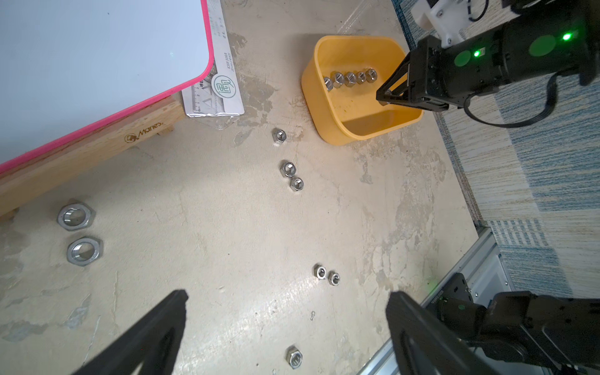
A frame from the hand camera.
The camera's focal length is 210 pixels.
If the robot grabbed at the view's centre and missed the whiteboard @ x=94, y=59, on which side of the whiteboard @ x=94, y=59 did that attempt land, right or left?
right

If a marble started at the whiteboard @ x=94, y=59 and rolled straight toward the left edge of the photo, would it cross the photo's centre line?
no

